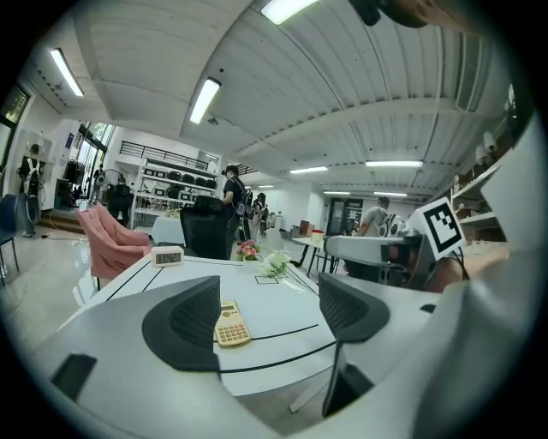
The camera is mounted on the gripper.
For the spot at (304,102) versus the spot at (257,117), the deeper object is the spot at (257,117).
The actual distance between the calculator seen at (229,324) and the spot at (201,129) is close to 3.7 m.
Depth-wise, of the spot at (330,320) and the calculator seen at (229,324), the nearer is the spot at (330,320).
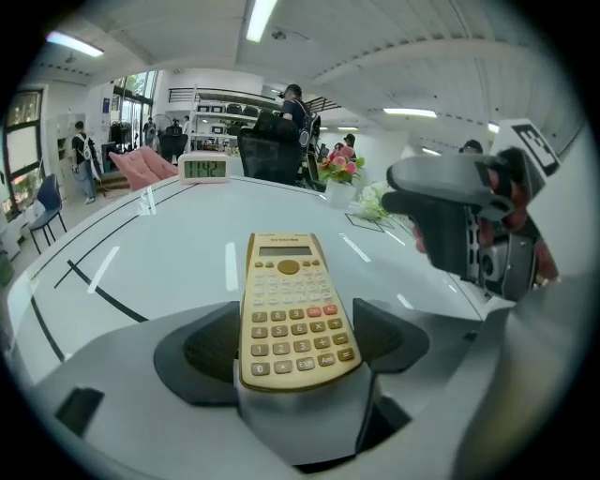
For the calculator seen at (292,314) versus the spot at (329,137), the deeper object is the spot at (329,137).
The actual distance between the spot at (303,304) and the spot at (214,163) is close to 0.4 m.
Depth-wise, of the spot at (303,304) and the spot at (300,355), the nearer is the spot at (300,355).
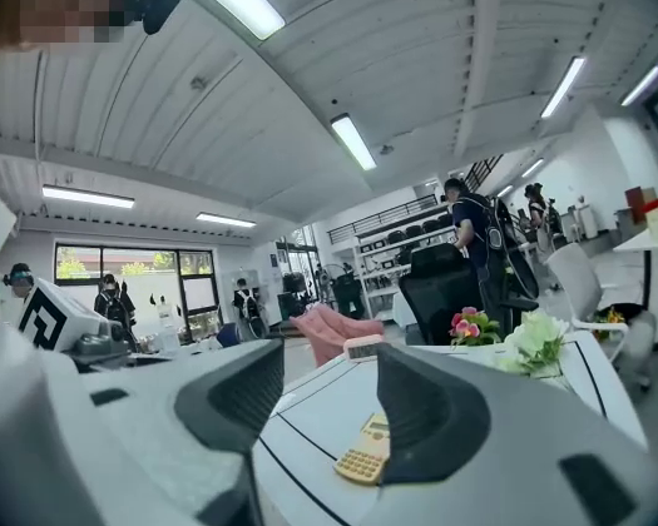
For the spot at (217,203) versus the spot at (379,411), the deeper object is the spot at (217,203).
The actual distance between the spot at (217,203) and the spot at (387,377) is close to 3.4 m.
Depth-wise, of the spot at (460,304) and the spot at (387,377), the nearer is the spot at (387,377).
